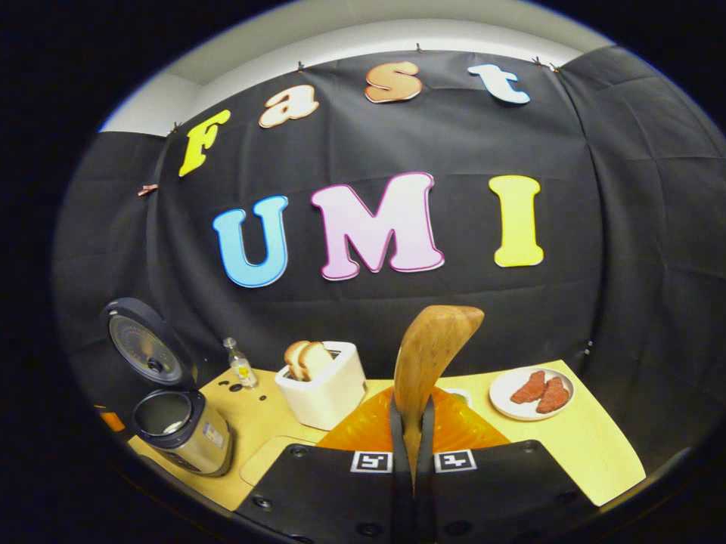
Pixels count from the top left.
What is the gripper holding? A wooden utensil
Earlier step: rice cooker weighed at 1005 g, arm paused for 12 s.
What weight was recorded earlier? The recorded weight was 1005 g.
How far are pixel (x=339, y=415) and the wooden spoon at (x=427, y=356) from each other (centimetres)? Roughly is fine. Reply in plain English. Between pixel (x=339, y=415) and the wooden spoon at (x=427, y=356), the distance is 47 centimetres.
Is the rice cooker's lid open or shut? The rice cooker's lid is open.
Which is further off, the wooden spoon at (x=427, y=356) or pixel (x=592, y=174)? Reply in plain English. Comparing the wooden spoon at (x=427, y=356) with pixel (x=592, y=174), the object at greater depth is pixel (x=592, y=174).
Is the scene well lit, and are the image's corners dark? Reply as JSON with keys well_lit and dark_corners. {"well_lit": true, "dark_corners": true}
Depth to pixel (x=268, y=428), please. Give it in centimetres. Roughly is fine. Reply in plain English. Measured from the camera, pixel (x=268, y=428) is 44 centimetres away.
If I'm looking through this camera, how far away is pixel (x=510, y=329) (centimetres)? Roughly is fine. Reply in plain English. Seen from the camera, pixel (x=510, y=329) lies at a depth of 64 centimetres.
